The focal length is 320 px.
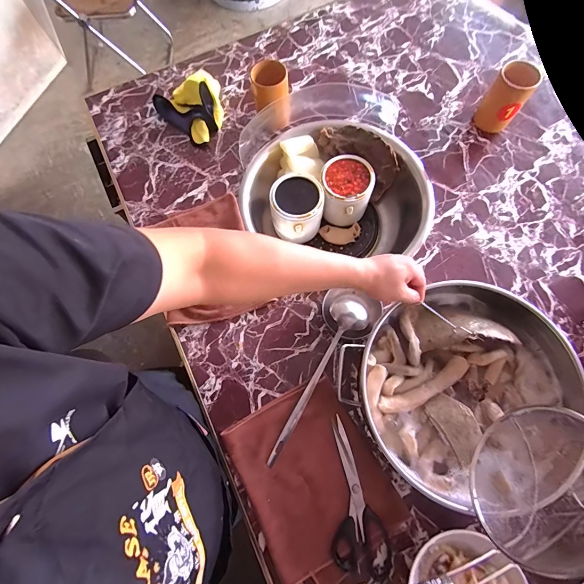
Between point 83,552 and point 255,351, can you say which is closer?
point 83,552

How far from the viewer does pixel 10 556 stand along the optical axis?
158 millimetres

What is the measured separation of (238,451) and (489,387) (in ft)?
1.53

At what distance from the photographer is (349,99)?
77.6cm

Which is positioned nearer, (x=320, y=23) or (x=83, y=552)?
(x=83, y=552)

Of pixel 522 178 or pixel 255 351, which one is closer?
pixel 255 351

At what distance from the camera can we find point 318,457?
1.895 ft

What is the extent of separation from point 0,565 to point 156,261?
0.20m

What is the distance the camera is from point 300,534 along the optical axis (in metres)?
0.54

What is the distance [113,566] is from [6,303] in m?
0.19

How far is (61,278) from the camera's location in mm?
200

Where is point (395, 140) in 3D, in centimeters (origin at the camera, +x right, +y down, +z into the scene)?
(25.6, -37.3, 78.1)

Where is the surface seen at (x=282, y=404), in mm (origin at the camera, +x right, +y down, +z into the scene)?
(-18, 214, 604)

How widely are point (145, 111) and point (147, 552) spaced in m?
0.96

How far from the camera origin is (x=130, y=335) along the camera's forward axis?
1413mm

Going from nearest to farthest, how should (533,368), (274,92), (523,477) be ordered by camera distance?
1. (523,477)
2. (533,368)
3. (274,92)

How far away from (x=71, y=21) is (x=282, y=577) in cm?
243.3

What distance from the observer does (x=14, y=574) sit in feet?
0.52

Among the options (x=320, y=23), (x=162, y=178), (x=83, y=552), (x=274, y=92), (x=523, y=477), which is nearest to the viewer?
(x=83, y=552)

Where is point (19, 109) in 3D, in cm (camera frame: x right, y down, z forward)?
(-161.6, -108.2, 187.4)

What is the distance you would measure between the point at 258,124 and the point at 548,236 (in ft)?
2.35

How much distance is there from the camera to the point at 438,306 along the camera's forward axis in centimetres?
61.5

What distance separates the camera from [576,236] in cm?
69.3
